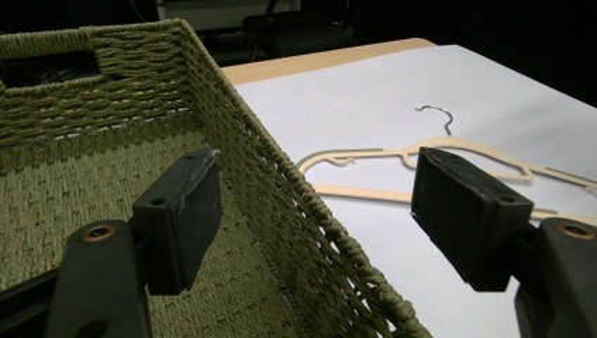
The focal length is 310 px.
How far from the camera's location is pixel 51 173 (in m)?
0.30

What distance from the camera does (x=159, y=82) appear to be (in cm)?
34.7

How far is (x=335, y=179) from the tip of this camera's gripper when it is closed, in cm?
23.6

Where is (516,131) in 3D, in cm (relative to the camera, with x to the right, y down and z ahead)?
(32.3, -5.6, 45.1)

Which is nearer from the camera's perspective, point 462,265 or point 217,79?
point 462,265

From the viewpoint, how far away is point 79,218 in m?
0.27

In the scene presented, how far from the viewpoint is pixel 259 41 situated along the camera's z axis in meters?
1.20

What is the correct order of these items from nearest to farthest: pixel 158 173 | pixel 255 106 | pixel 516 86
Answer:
pixel 158 173 < pixel 255 106 < pixel 516 86

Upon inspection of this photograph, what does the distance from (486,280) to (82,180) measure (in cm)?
34.2

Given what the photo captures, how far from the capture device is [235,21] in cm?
152.0

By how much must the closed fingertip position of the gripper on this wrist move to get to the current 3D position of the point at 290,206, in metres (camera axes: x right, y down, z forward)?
(-0.009, 0.027, 0.076)

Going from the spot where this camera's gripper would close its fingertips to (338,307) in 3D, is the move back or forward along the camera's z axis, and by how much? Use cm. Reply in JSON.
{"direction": "forward", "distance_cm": 5.7}

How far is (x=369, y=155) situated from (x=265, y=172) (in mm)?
200

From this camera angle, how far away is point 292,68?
0.55 m

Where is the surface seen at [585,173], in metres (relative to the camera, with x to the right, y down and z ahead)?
(0.371, 0.006, 0.393)

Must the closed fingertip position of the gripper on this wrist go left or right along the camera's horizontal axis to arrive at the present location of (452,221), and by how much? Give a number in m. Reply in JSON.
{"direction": "right", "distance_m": 0.038}

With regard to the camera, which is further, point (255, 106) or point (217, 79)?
point (255, 106)

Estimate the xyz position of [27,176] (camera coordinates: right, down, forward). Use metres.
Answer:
(-0.264, 0.007, 0.295)

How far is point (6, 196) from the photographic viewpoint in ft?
0.91

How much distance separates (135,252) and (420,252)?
269 millimetres

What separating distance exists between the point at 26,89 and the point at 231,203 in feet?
0.74

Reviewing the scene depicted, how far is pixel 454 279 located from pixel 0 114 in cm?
45.1

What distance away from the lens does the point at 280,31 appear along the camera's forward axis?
1.20 m

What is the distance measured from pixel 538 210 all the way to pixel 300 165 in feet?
0.88

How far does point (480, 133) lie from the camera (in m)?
0.44

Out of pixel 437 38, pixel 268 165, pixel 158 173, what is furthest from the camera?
pixel 437 38

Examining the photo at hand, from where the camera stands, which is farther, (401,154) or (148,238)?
(401,154)
